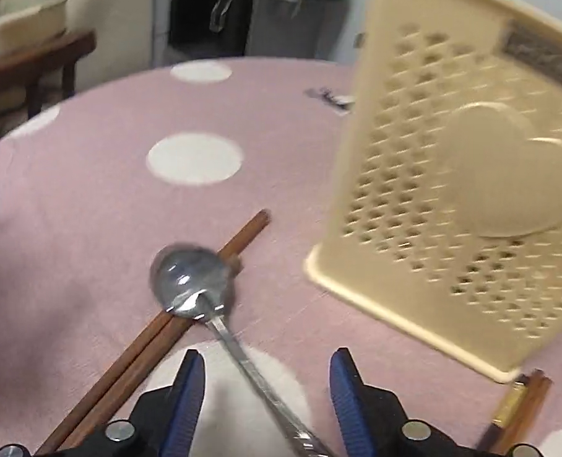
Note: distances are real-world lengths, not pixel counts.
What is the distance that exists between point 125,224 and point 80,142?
114 mm

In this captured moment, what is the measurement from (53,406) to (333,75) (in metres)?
0.472

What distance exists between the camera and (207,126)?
311mm

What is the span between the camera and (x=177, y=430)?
81 millimetres

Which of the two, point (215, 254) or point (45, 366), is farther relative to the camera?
point (215, 254)

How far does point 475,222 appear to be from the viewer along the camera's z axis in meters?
0.134

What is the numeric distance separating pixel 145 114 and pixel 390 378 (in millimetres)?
287

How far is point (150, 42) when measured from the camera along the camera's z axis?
3.178 feet

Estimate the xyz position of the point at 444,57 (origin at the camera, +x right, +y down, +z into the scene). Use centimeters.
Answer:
(5.3, -5.7, 10.8)

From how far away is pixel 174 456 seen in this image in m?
0.075

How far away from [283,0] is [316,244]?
73.5 cm

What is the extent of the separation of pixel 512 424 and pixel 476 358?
4.1 centimetres

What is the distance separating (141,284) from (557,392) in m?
0.241

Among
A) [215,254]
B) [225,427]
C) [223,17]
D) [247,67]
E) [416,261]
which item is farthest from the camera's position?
[223,17]

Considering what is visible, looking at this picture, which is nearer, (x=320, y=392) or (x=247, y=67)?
(x=320, y=392)

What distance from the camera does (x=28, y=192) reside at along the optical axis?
21.7cm

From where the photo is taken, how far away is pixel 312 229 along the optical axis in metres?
0.231

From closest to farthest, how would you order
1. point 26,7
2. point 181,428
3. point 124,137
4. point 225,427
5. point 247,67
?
point 181,428 → point 225,427 → point 124,137 → point 247,67 → point 26,7

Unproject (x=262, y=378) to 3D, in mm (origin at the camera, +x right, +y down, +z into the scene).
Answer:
(-7, 63, 152)

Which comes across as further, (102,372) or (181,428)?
(102,372)

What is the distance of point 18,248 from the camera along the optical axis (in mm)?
180

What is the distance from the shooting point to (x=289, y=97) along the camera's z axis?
38.6 centimetres

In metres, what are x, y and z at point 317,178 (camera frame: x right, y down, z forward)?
(0.027, -0.036, 0.275)
